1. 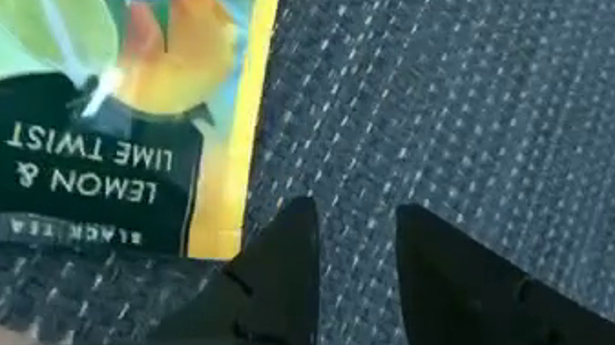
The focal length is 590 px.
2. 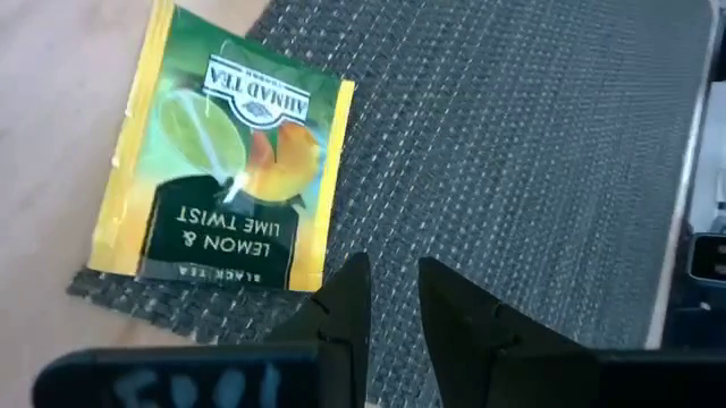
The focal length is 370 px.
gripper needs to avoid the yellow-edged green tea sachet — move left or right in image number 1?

right

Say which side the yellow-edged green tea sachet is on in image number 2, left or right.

left

